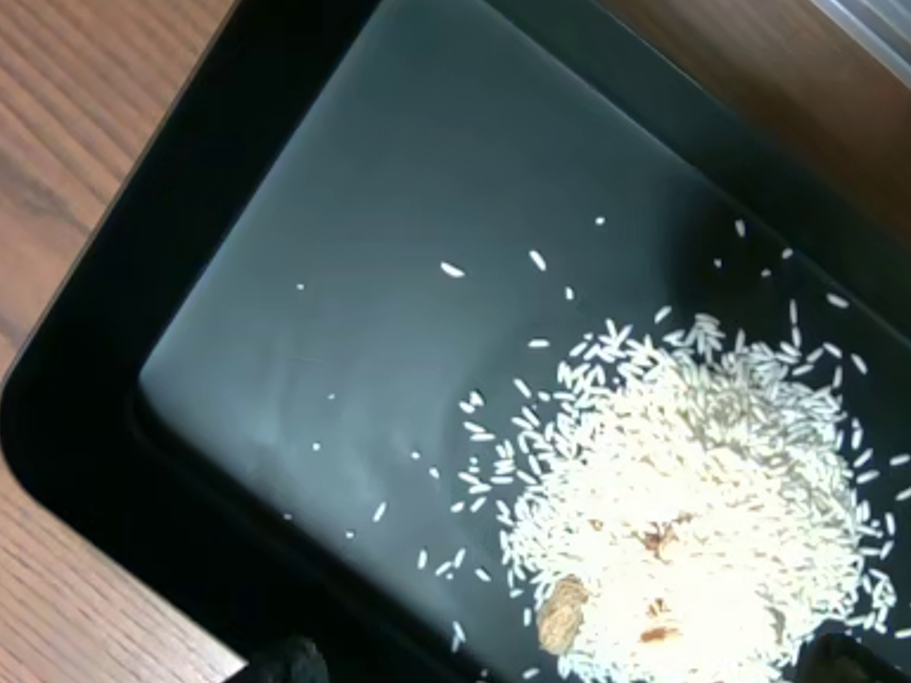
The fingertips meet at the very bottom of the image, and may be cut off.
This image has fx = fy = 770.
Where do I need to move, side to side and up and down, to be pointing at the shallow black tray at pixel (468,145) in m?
Left 0.024 m; up 0.043 m

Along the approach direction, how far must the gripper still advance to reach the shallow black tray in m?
0.154 m

